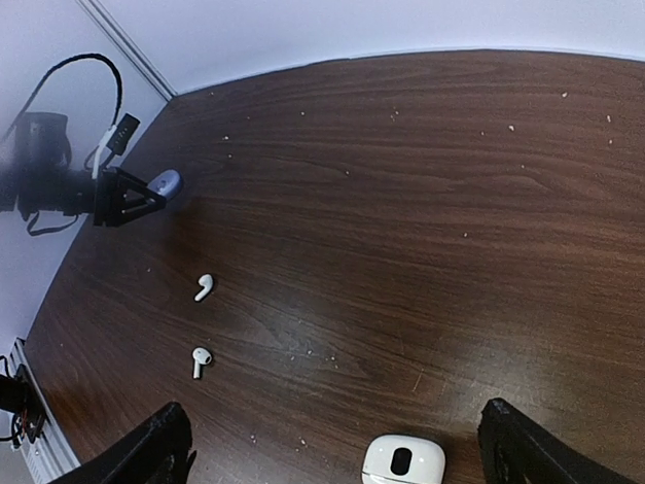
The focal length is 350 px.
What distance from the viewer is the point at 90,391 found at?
374 millimetres

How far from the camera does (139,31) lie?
25.11 inches

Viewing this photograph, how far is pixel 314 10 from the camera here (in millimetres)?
471

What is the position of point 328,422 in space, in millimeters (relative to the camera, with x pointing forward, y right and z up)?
(243, 4, -138)

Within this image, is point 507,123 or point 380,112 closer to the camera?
point 507,123

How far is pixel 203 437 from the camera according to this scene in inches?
10.89

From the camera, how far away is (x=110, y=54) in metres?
0.66

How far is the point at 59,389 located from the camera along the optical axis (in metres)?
0.41

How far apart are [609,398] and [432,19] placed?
1.606 feet

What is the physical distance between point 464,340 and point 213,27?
672mm

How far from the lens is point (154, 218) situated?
0.50 metres

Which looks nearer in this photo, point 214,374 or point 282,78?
point 214,374

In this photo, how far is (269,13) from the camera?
503mm

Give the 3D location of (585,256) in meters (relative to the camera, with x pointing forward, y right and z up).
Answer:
(0.219, 0.205, -0.012)

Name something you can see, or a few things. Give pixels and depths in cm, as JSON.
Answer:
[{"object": "white rounded charging case", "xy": [403, 464], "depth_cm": 18.6}]

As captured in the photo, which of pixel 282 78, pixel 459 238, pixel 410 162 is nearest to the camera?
pixel 459 238

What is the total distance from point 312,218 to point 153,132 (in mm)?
560

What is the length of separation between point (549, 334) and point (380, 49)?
1.543 ft
